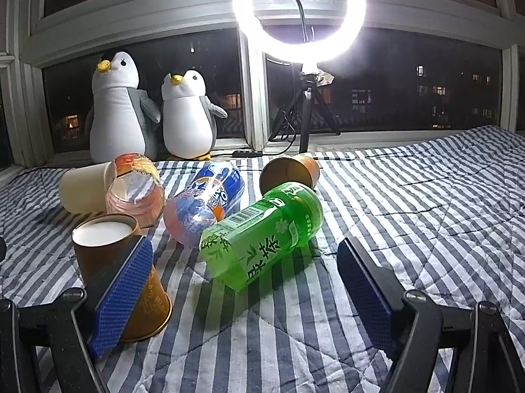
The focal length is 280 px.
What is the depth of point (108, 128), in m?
0.576
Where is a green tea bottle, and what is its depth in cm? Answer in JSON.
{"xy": [263, 237], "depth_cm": 22.6}
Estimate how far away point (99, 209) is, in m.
0.377
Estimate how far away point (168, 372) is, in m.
0.143
